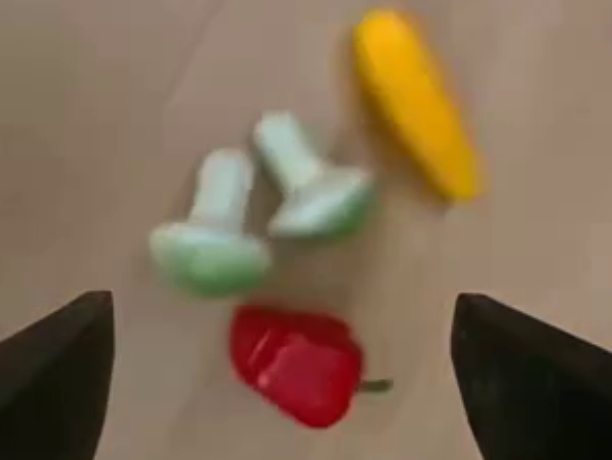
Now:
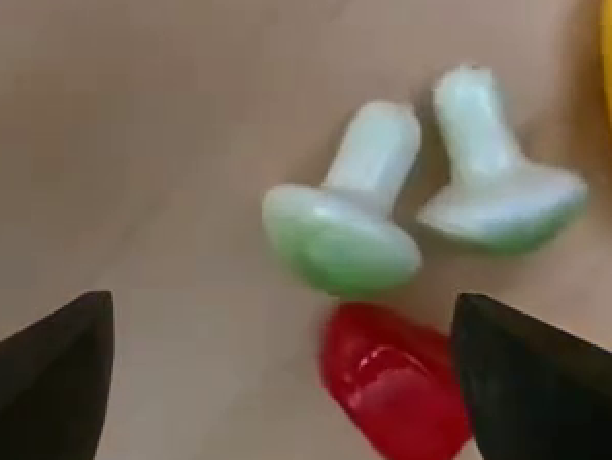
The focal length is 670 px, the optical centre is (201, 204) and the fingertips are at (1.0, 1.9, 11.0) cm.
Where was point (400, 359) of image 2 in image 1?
[285, 337]
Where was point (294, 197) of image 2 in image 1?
[172, 232]
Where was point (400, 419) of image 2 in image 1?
[299, 385]
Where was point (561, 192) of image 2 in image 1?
[357, 182]
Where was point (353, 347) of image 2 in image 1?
[252, 339]
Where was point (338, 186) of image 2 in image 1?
[202, 217]
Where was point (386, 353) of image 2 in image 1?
[276, 338]
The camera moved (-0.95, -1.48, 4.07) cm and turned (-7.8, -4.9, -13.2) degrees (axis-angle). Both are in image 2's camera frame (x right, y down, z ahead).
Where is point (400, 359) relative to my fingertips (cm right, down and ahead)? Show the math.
In image 1: (285, 337)
Lens distortion: small
Corrected for the turn = (285, 337) rotated by (7.8, 4.9, 13.2) degrees = (319, 268)
Parallax in y = 268 − 359 = -91 px
Pixels from centre = 268 − 204 = 64 px
Depth = (focal length × move down − pixels from centre × move ahead) / parallax = (670 × (-1.48) − 64 × 4.07) / (-91) = (-991.6 − 260.48) / (-91) = -1252.08 / (-91) = 13.8 cm
Right of the camera = (x − centre x) × depth / focal length = (400 − 201) × 13.8 / 670 = 4.1 cm
Down from the camera = (y − centre y) × depth / focal length = (359 − 204) × 13.8 / 670 = 3.2 cm
Offset = (right, down, depth) − fingertips = (4.1, 3.2, 13.8) − (1.0, 1.9, 11.0) = (3.1, 1.3, 2.8) cm
Would the fingertips close on that exact spot? no
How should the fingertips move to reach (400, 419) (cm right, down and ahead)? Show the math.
In image 1: (299, 385)
Lens distortion: small
Corrected for the turn = (299, 385) rotated by (7.8, 4.9, 13.2) degrees = (321, 316)
Parallax in y = 316 − 419 = -103 px
Pixels from centre = 316 − 204 = 112 px
Depth = (focal length × move down − pixels from centre × move ahead) / parallax = (670 × (-1.48) − 112 × 4.07) / (-103) = (-991.6 − 455.84) / (-103) = -1447.44 / (-103) = 14.1 cm
Right of the camera = (x − centre x) × depth / focal length = (400 − 201) × 14.1 / 670 = 4.2 cm
Down from the camera = (y − centre y) × depth / focal length = (419 − 204) × 14.1 / 670 = 4.5 cm
Offset = (right, down, depth) − fingertips = (4.2, 4.5, 14.1) − (1.0, 1.9, 11.0) = (3.2, 2.6, 3.1) cm
Would the fingertips close on that exact spot? no
